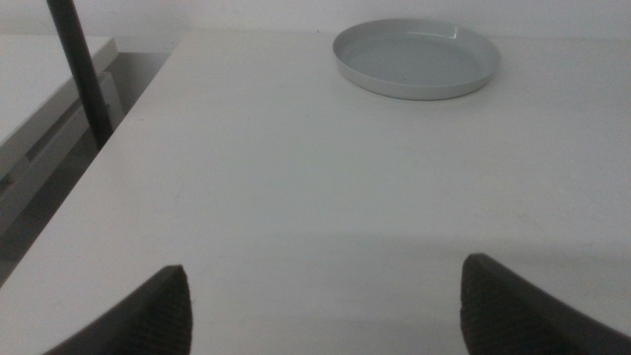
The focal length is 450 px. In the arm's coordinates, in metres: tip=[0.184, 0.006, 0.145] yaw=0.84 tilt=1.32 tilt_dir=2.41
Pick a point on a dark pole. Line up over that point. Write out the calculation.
Dark pole: at (80, 57)
Spot straight below the gripper: below the image
Error right in the image ≈ -0.197 m
Error up in the image ≈ 0.284 m
Image right, in the arm's axes = (cos(yaw), sin(yaw)) = (cos(0.84), sin(0.84)) = (0.667, 0.745)
Image up, in the arm's axes = (-sin(yaw), cos(yaw)) = (-0.745, 0.667)
Move = error right × image right + error up × image up = -0.197 × (0.667, 0.745) + 0.284 × (-0.745, 0.667) = (-0.343, 0.043) m
Target = tip + move = (0.184, 0.006) + (-0.343, 0.043) = (-0.159, 0.049) m
Distance to move = √((-0.343)² + 0.043²) = 0.346 m
Lined up already (within 0.02 m)? 0.346 ≥ 0.02, so no
